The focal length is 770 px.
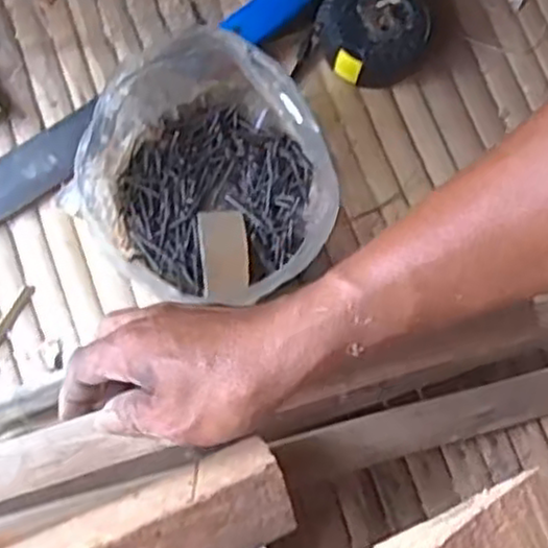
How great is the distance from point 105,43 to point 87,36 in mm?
16

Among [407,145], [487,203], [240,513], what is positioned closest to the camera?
[487,203]

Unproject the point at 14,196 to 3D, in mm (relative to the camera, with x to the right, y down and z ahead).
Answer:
(-192, -57, 559)

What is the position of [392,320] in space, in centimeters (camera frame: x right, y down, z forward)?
(5.1, 2.0, 33.0)

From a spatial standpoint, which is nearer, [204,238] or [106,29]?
[204,238]

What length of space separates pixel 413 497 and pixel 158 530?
0.195 m

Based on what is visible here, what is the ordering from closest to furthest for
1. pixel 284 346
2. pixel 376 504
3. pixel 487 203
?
pixel 487 203
pixel 284 346
pixel 376 504

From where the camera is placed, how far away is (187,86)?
528 millimetres

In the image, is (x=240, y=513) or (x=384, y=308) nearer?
(x=384, y=308)

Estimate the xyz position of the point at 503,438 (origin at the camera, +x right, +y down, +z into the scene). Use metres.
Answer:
(0.162, 0.116, 0.547)

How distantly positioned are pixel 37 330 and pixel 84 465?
16.2 cm

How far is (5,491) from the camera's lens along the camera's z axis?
0.418 metres

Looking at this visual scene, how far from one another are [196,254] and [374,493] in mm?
207

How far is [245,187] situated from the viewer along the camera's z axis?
0.557 m

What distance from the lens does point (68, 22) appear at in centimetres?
59.6

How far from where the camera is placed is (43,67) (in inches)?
23.23

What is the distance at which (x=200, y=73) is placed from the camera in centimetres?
52.2

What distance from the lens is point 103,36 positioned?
59.4 cm

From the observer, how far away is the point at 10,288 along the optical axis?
1.825ft

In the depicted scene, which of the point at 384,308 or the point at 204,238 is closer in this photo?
the point at 384,308

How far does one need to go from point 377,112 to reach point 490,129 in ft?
0.288

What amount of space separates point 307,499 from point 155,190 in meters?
0.242

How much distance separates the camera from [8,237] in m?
0.563
